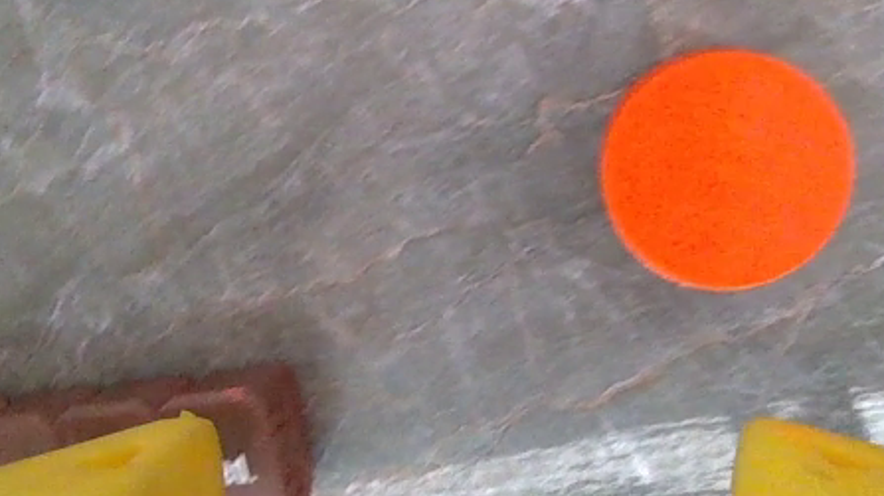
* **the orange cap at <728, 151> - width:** 51 millimeters.
